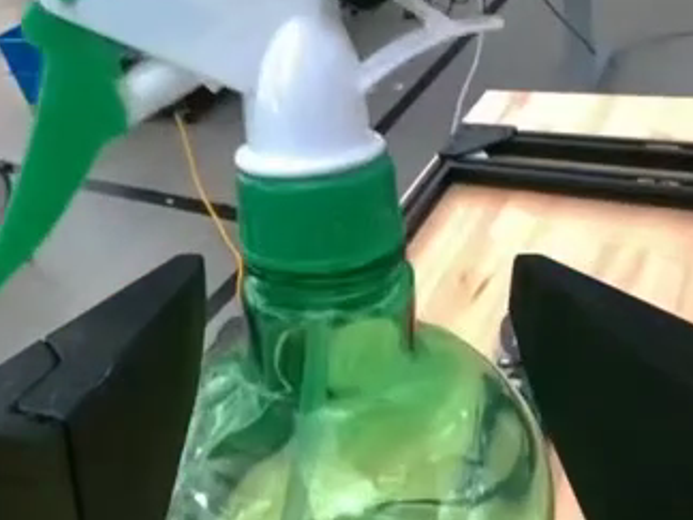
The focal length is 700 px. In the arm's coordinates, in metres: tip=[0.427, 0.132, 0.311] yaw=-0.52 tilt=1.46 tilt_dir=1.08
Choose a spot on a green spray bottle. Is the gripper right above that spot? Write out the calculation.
Green spray bottle: pixel (368, 450)
Where the gripper would land: (390, 399)
Offset right in the picture ≈ -0.005 m
Offset up in the picture ≈ -0.005 m
Picture right, in the arm's axes = (cos(yaw), sin(yaw)) = (cos(-0.52), sin(-0.52)) = (0.868, -0.497)
Picture up, in the arm's axes = (-sin(yaw), cos(yaw)) = (0.497, 0.868)
Move = offset right × picture right + offset up × picture up = -0.005 × (0.868, -0.497) + (-0.005) × (0.497, 0.868) = (-0.007, -0.002) m
Target = tip + move = (0.427, 0.132) + (-0.007, -0.002) = (0.420, 0.130) m
Distance to move = √((-0.007)² + (-0.002)²) = 0.007 m
Lined up (within 0.02 m)? 0.007 < 0.02, so yes
